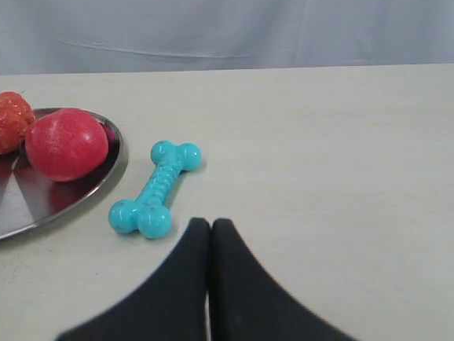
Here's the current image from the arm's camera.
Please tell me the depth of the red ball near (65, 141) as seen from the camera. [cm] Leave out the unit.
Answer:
40.0
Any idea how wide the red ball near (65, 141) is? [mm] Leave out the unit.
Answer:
82
